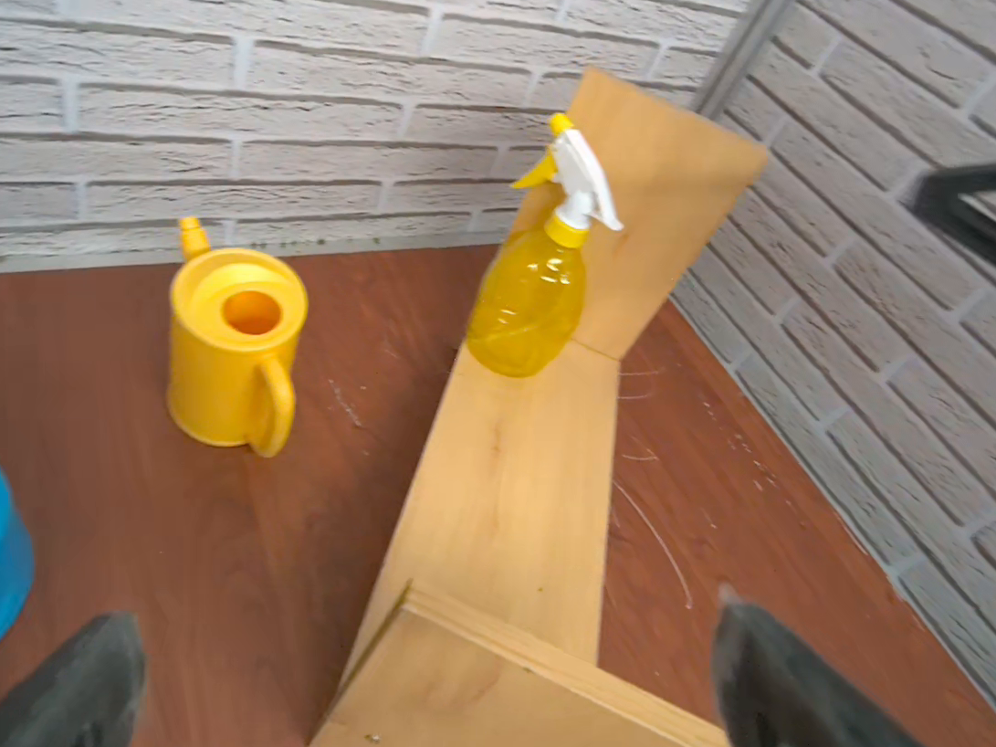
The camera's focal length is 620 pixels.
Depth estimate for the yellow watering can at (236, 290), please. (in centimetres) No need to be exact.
45 cm or so.
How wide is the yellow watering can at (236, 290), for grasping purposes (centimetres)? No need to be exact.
9 cm, roughly.
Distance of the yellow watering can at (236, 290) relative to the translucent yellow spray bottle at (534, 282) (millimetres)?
I'd say 228 mm.
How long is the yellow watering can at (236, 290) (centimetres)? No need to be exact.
Estimated 15 cm.
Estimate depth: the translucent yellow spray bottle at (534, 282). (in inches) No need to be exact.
It's about 19 in away.
